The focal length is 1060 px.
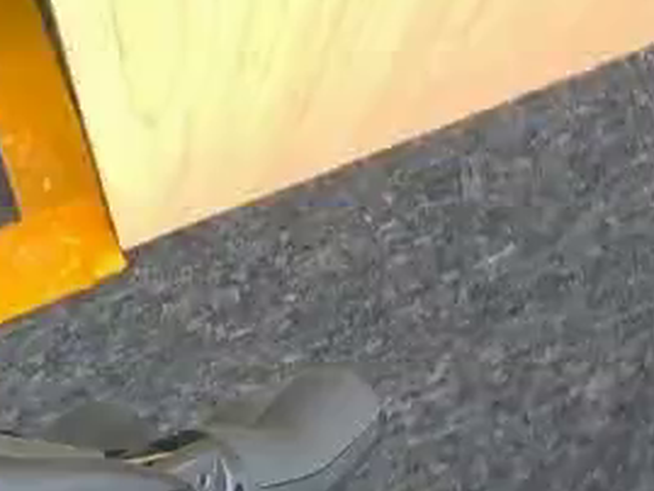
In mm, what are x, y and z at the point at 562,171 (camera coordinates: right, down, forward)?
(158, -53, 776)

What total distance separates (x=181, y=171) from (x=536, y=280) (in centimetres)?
28.1

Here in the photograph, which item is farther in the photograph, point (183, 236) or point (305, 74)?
point (183, 236)

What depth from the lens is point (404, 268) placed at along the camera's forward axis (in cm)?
74.7

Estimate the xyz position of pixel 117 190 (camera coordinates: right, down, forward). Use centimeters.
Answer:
(-11.6, -3.0, 57.7)

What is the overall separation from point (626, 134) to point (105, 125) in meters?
0.443

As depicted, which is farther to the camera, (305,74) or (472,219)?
(472,219)

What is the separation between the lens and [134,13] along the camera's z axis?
358mm

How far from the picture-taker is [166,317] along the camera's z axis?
28.31 inches

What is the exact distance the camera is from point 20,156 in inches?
28.92

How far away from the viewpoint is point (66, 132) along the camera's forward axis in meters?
0.744

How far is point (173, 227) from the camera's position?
0.720 metres

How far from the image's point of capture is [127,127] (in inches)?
18.85

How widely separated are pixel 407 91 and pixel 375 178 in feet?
0.442

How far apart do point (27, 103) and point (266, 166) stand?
200 mm

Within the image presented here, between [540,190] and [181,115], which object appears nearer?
[181,115]

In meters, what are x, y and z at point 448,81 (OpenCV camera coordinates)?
(0.070, -0.099, 0.652)

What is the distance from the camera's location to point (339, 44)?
0.492 m

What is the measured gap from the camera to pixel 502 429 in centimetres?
73.8

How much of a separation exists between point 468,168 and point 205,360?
22.6 centimetres

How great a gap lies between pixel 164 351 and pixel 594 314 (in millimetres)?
288
